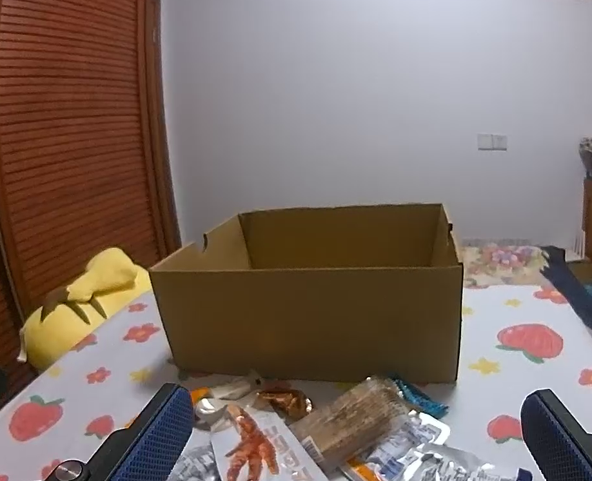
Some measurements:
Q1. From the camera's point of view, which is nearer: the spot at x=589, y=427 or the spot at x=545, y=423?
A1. For the spot at x=589, y=427 versus the spot at x=545, y=423, closer to the camera is the spot at x=545, y=423.

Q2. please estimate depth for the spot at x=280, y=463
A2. The spot at x=280, y=463 is at a depth of 24.3 cm.

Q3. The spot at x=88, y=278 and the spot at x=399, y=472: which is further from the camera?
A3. Of the spot at x=88, y=278 and the spot at x=399, y=472, the more distant from the viewpoint is the spot at x=88, y=278.

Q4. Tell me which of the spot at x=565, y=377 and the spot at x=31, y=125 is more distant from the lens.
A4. Measured from the camera, the farther of the spot at x=565, y=377 and the spot at x=31, y=125 is the spot at x=31, y=125.

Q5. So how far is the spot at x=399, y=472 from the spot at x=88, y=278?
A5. The Euclidean distance from the spot at x=399, y=472 to the spot at x=88, y=278 measures 79.7 cm.

